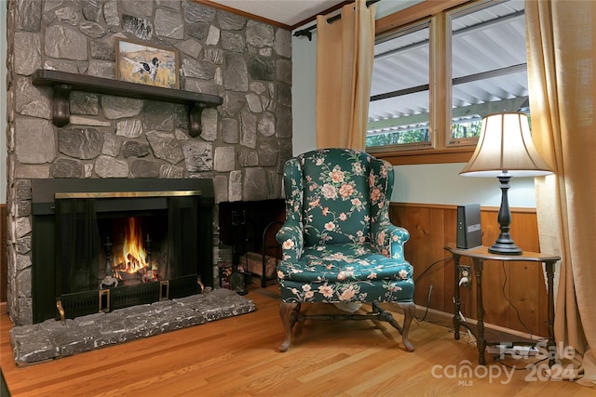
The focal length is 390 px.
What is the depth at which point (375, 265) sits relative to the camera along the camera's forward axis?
2.04m

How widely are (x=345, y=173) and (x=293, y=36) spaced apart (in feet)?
5.58

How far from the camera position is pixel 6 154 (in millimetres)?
2713

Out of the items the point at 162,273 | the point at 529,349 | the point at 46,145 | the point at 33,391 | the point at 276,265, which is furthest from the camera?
the point at 276,265

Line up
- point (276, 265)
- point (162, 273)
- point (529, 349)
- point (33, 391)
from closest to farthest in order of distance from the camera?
point (33, 391), point (529, 349), point (162, 273), point (276, 265)

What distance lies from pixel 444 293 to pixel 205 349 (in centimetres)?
153

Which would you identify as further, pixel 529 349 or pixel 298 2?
pixel 298 2

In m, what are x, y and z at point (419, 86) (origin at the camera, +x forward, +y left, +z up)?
(2.80, -0.86, 0.79)

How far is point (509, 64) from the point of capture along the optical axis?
2.34 metres

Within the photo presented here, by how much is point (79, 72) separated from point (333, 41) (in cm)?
184

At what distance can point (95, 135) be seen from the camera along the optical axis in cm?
255

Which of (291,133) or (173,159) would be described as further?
(291,133)

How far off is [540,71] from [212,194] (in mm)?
2233

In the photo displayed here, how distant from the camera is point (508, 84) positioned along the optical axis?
7.77 ft

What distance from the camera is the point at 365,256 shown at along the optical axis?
2.20 metres

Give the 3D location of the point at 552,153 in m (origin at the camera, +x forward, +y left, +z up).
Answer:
(1.93, -1.25, 0.22)

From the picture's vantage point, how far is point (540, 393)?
5.44ft

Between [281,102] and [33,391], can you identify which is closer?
[33,391]

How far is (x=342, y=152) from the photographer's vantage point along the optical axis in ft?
8.73

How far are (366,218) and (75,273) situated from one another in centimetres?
184

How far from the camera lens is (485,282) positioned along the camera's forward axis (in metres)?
2.37

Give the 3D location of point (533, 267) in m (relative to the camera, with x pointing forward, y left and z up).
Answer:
(2.19, -1.31, -0.38)

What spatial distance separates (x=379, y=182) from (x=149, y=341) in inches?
65.8
